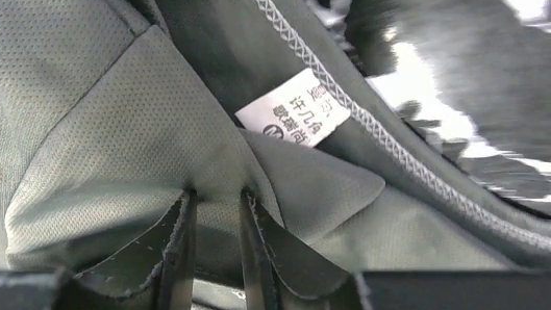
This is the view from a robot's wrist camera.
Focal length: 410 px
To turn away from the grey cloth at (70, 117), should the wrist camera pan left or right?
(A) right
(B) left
(A) right
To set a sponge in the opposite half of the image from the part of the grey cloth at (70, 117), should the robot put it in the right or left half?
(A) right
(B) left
(A) right
